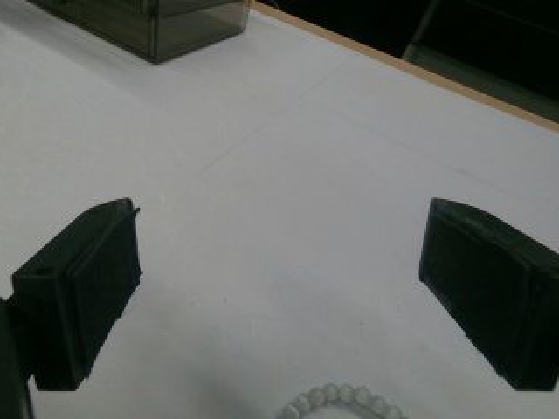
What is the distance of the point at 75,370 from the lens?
6.5 cm

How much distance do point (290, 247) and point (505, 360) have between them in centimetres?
11.9

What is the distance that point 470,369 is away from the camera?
0.553ft

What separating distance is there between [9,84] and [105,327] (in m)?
0.226

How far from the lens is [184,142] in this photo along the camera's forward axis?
0.748ft

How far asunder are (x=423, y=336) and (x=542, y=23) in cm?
157.0

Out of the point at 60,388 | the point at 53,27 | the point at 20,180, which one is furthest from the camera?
the point at 53,27

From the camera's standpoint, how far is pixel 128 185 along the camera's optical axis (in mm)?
190

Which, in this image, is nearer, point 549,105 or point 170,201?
point 170,201

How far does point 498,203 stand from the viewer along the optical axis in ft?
0.886

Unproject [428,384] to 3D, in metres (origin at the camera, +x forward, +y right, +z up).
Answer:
(0.157, 0.060, -0.071)

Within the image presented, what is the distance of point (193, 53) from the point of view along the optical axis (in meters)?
0.319

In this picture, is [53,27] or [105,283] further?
[53,27]

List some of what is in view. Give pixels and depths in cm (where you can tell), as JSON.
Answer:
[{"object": "bead bracelet", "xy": [332, 397]}, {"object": "white table cover", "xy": [273, 175], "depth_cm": 22.7}]

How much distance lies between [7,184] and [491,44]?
1.653 meters

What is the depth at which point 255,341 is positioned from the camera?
0.150 meters

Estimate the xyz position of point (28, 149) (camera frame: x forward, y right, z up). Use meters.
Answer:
(0.190, -0.133, 0.032)

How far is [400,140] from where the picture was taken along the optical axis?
299 mm
